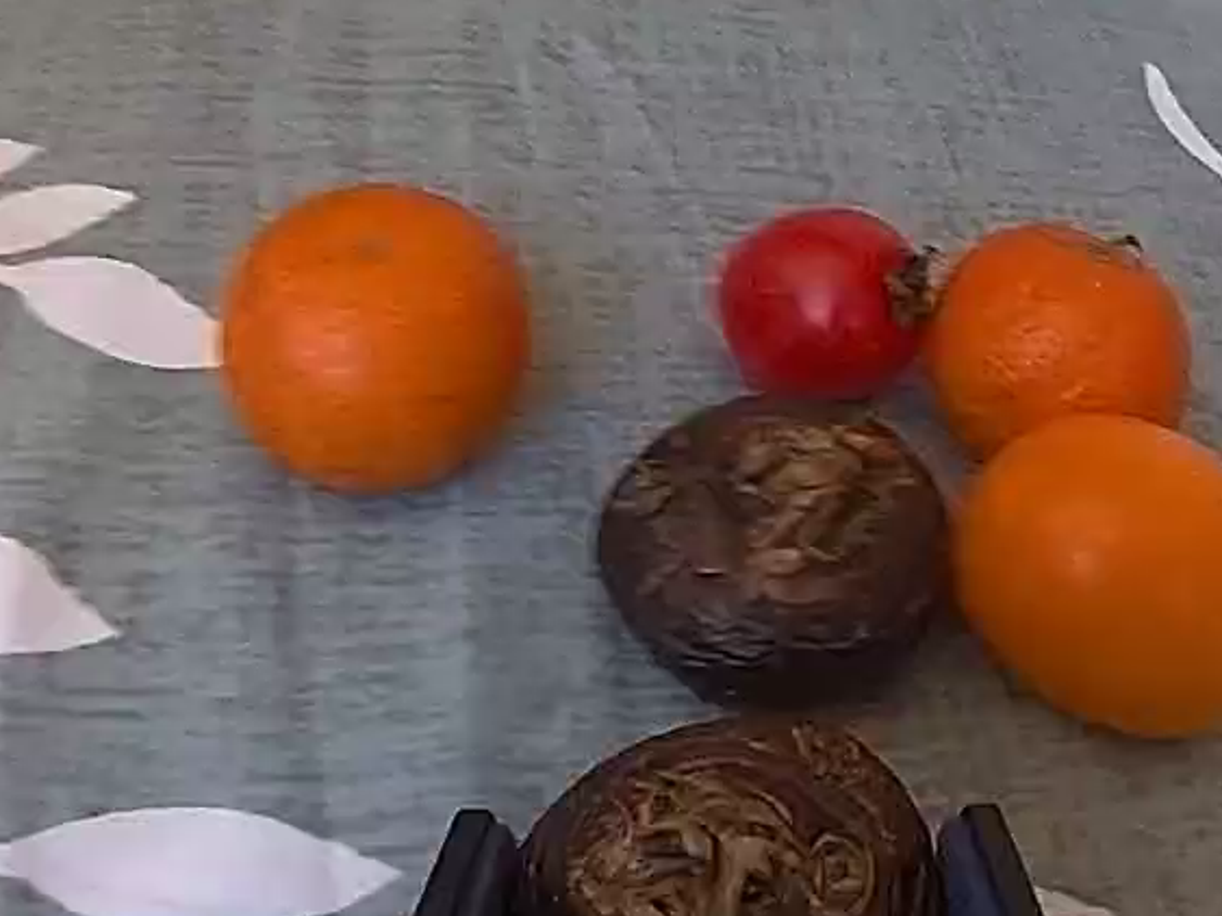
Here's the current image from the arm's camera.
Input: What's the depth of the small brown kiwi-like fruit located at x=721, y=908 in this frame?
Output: Approx. 10.6 centimeters.
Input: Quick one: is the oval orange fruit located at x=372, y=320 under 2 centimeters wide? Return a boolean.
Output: False
